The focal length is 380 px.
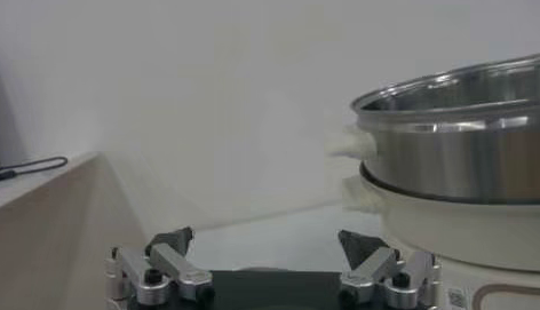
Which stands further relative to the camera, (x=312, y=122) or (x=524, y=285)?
(x=312, y=122)

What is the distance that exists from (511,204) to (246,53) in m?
0.502

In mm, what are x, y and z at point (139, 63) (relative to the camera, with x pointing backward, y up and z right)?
(-682, 169, -243)

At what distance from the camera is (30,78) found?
0.696 meters

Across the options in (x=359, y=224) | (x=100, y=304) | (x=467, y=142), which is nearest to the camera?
(x=467, y=142)

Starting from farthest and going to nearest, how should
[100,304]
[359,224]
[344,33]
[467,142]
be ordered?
[100,304] → [344,33] → [359,224] → [467,142]

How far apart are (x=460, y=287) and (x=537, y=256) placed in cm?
6.4

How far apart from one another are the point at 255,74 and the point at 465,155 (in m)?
0.454

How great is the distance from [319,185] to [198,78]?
298 millimetres

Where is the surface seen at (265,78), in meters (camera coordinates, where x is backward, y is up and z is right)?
(-0.678, 0.138, -0.008)

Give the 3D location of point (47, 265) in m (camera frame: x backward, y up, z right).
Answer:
(-0.768, -0.233, -0.467)

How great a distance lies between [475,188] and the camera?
0.927ft

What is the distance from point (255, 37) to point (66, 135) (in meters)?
0.411

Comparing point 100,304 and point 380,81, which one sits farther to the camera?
point 100,304

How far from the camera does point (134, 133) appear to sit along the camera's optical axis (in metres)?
0.706

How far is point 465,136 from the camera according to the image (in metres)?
0.279

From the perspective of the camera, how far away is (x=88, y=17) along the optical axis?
671mm

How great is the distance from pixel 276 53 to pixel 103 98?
33.6 cm

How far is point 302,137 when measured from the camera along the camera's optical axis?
0.693 meters

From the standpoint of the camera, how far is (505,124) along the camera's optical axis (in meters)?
0.263

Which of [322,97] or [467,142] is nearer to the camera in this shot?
[467,142]

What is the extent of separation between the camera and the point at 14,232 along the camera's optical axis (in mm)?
757

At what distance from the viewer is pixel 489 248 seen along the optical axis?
0.292m
